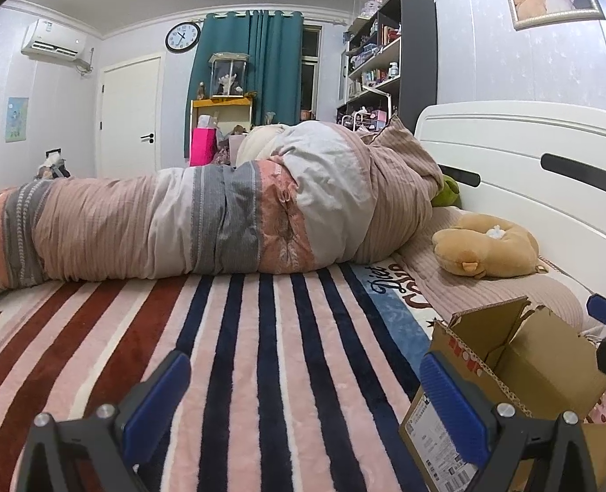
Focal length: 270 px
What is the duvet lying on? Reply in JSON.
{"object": "duvet", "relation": "on", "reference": "bed"}
How much more distant from the viewpoint is the tan plush toy at pixel (484,250) than the point at (416,369)? Round it. Spell it out.
eleven centimetres
what is distance of the point at (251,395) to the camera
Round it. Spell it out.
thirty-one centimetres
Of the two, the point at (278,108) and the rolled duvet at pixel (201,222), which one is farther back?
the point at (278,108)
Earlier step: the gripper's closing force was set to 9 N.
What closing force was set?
9 N
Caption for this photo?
Gripper over a bed in a bedroom
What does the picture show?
A two-fingered gripper with blue pads faces a bed with a bunched-up duvet, a plush toy and an open cardboard box, in a room with a clock and shelves.
